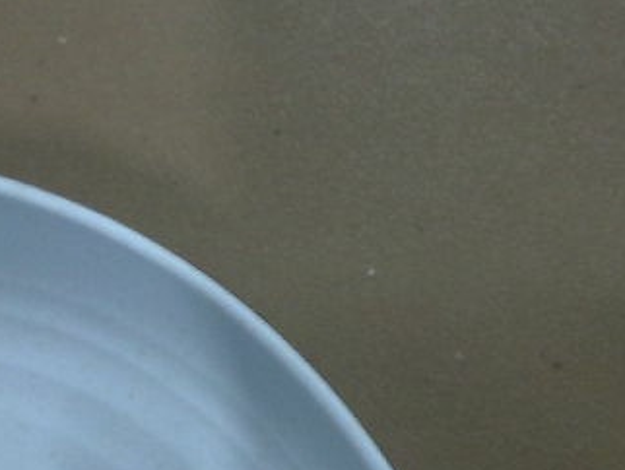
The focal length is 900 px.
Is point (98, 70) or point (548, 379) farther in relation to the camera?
point (98, 70)

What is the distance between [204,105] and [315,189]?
2.7 cm

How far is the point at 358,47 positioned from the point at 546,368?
71mm

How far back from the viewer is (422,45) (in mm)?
174

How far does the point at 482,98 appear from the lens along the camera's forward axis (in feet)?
0.559

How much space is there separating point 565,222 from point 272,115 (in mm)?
60

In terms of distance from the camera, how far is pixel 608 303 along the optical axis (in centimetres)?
16.0

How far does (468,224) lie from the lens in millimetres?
167

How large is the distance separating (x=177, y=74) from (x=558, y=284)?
8.4 centimetres

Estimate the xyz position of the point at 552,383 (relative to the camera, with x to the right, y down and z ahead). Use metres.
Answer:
(0.044, 0.027, 0.160)

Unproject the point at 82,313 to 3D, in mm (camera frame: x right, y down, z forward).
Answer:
(-40, 14, 162)

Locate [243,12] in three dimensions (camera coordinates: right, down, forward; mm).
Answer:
(-13, -43, 182)

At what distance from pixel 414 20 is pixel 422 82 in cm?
1.2

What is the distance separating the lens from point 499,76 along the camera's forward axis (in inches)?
6.70

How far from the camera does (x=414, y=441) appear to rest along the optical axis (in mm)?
163

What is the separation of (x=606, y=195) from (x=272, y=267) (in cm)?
6.4

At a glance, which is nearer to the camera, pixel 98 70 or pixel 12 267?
pixel 12 267

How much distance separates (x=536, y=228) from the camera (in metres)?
0.164

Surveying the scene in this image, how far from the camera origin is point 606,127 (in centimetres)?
16.5

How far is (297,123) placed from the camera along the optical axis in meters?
0.176
